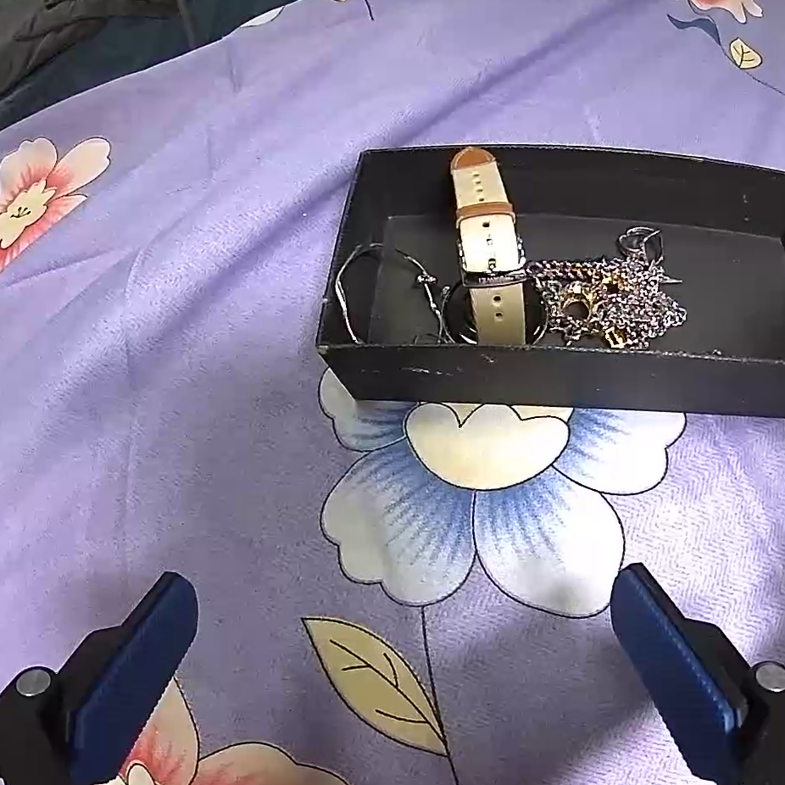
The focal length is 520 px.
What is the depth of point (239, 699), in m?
0.158
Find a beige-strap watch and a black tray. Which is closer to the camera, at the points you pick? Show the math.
Beige-strap watch: pixel (487, 222), depth ≈ 14.7 cm
Black tray: pixel (778, 333), depth ≈ 17.4 cm
Depths: 14.7 < 17.4
Answer: beige-strap watch
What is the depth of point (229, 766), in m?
0.147
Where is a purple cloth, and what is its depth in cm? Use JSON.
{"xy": [129, 406], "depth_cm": 20.3}
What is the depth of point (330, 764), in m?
0.145
